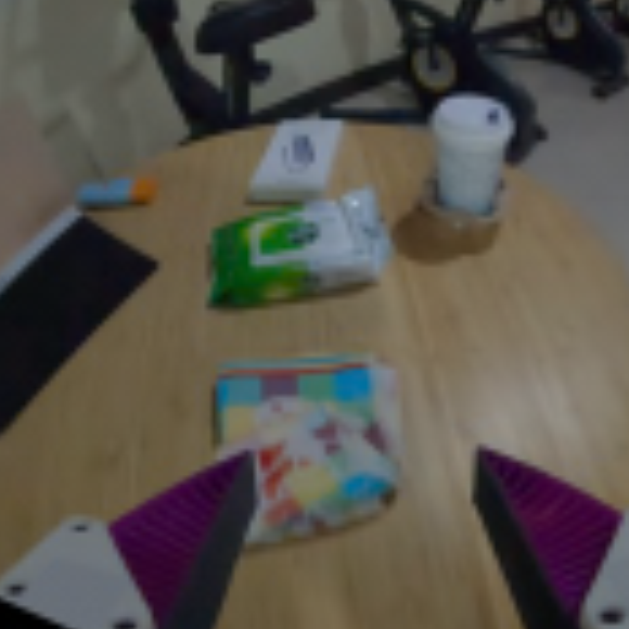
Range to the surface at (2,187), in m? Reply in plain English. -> Measured from the camera, the surface at (2,187) is 1.142 m away.
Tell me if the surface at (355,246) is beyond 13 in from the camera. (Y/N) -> Y
